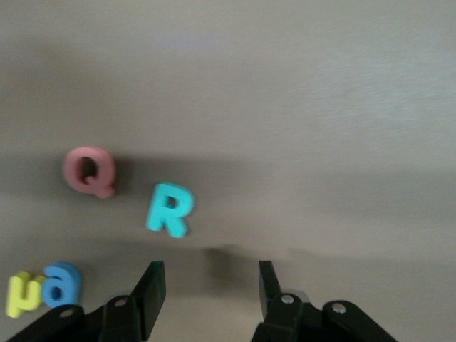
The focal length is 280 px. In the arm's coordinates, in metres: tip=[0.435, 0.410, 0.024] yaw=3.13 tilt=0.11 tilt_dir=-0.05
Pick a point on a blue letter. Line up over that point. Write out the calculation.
Blue letter: at (165, 213)
Going straight down, the gripper lands at: (218, 253)
Offset right in the picture: about -0.033 m
Offset up in the picture: about 0.030 m
Picture right, in the arm's axes = (cos(yaw), sin(yaw)) = (cos(3.13), sin(3.13)) = (-1.000, 0.012)
Picture up, in the arm's axes = (-sin(yaw), cos(yaw)) = (-0.012, -1.000)
Move = offset right * picture right + offset up * picture up = -0.033 * (-1.000, 0.012) + 0.030 * (-0.012, -1.000) = (0.033, -0.030) m
Goal = tip + move = (0.435, 0.410) + (0.033, -0.030) = (0.468, 0.380) m
Length of the move = sqrt(0.033^2 + (-0.030)^2) = 0.045 m
Lined up already (within 0.02 m)? 0.045 >= 0.02, so no
